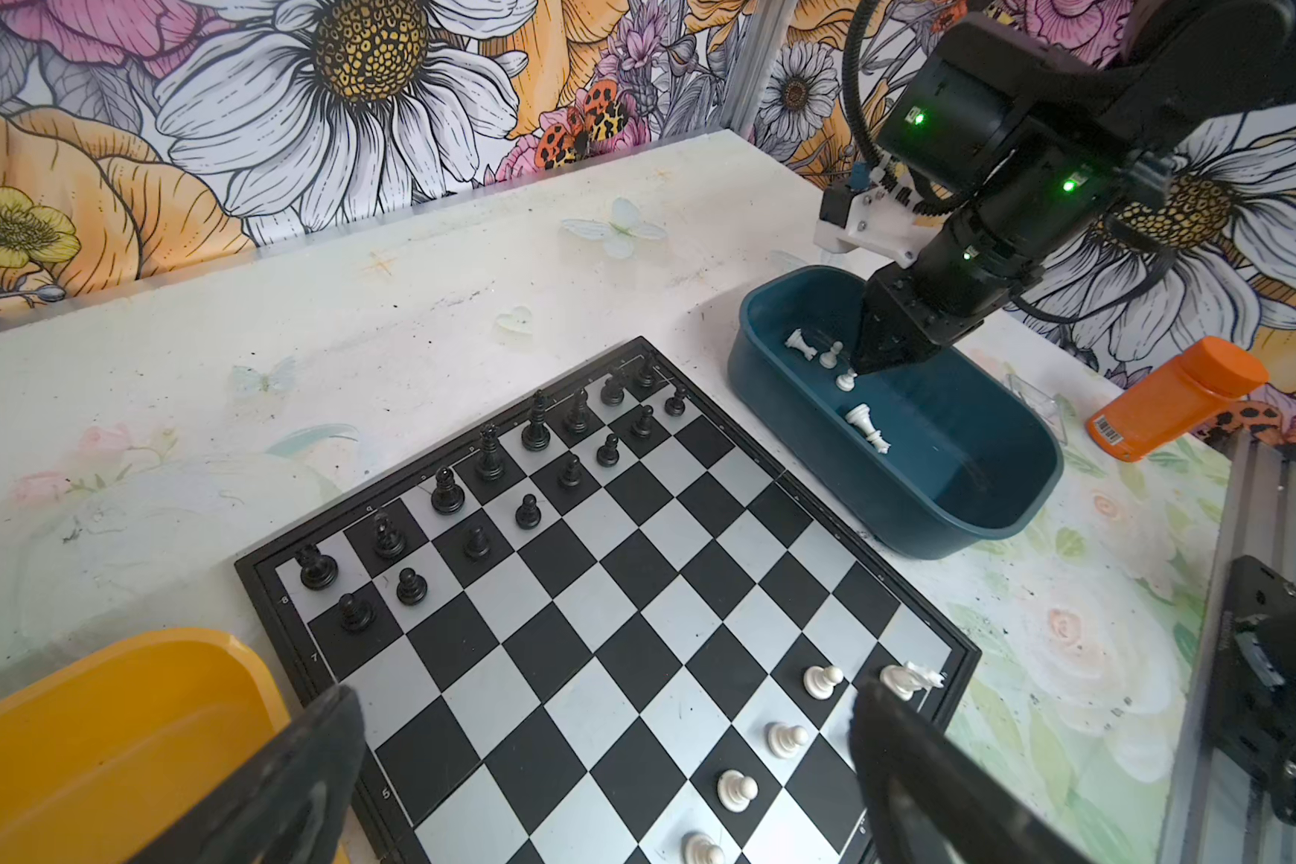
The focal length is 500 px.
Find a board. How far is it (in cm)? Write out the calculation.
Location: (590, 667)
Endpoints: (364, 825), (867, 546)
Span in pixels = √((867 − 364)² + (825 − 546)²) = 575 px
Actual span ≈ 32.7 cm
Distance from the camera = focal length × actual span ÷ span in pixels = 500 × 32.7 ÷ 575 = 28.4 cm
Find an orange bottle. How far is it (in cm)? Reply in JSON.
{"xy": [1171, 411], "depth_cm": 44.5}
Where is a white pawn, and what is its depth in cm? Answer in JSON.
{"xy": [818, 680], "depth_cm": 28.7}
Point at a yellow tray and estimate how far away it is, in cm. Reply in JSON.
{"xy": [49, 786], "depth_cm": 21.3}
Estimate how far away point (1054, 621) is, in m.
0.371
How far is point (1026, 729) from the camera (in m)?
0.320
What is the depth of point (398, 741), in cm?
24.0
